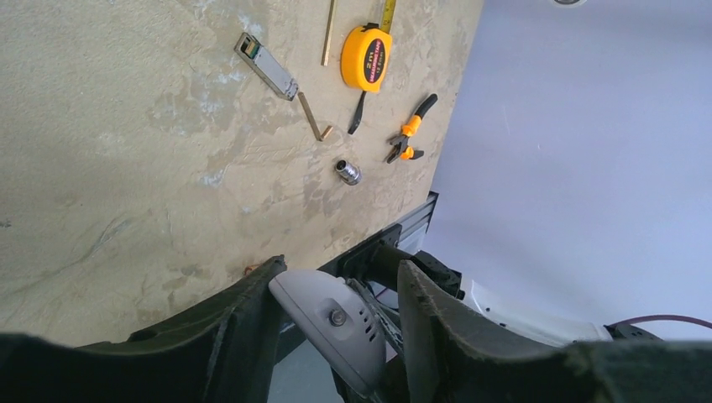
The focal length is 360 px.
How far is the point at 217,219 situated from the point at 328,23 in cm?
18.0

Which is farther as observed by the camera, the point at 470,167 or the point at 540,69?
the point at 470,167

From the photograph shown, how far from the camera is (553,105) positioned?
2.180ft

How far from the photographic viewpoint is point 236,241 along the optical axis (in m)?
0.291

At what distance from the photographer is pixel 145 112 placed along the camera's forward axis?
0.191 m

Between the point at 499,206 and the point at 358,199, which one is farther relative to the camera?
the point at 499,206

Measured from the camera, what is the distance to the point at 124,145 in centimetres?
18.8

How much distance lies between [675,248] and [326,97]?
677mm

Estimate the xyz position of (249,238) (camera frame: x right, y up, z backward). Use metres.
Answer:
(-0.095, -0.029, -0.305)

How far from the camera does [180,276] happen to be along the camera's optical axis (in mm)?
252

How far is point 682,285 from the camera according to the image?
634 mm

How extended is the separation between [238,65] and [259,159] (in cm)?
7.2

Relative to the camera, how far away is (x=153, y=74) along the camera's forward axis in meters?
0.188

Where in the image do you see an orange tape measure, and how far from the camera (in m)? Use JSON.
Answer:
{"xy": [366, 57], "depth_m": 0.324}

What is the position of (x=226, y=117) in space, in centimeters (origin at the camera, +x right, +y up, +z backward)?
(-9.0, 5.7, -23.9)

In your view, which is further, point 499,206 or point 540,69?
point 499,206

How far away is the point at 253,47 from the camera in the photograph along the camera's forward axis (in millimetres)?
230

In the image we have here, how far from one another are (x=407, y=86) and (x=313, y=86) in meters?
0.205
